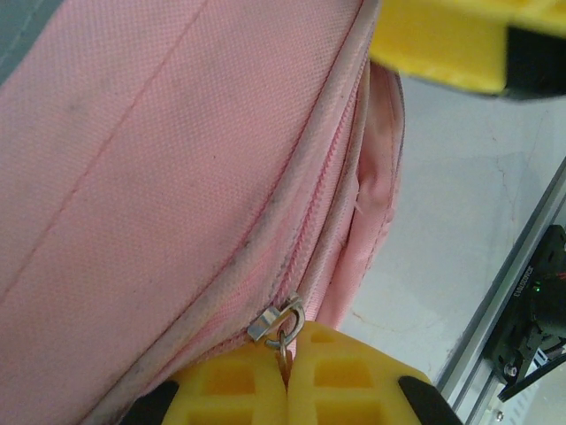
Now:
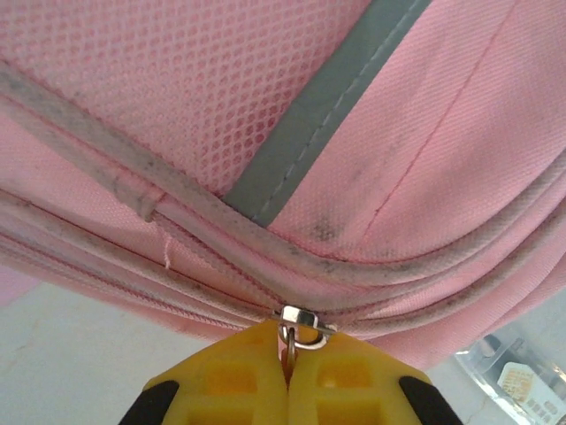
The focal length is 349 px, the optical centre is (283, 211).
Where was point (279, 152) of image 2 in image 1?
out of view
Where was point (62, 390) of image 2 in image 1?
out of view
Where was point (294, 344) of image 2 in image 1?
moved
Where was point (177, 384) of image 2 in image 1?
on the gripper
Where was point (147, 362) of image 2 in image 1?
out of view
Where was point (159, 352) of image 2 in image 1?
out of view
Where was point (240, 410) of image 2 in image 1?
on the gripper
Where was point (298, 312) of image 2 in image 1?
moved
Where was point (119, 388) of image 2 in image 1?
out of view
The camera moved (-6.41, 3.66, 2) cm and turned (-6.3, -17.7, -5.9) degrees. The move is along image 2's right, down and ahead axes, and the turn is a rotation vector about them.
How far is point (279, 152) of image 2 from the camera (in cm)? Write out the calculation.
Match in image 1: out of view, so can't triangulate
Depth by eye: about 6.7 cm
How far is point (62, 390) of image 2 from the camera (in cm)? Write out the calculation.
Match in image 1: out of view, so can't triangulate
Depth by eye: about 18.8 cm
